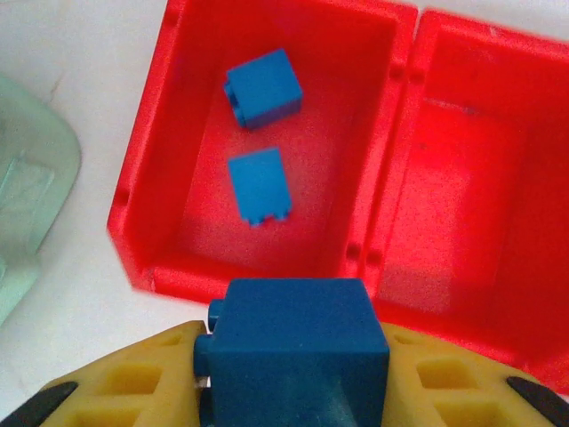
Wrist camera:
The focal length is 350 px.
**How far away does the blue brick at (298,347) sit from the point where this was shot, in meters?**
0.074m.

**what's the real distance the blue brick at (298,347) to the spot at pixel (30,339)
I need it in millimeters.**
253mm.

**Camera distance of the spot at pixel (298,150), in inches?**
9.5in.

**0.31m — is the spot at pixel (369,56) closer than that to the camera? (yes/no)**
Yes.

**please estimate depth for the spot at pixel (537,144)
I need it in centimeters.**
22.7cm.

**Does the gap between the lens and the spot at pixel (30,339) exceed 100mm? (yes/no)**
Yes.

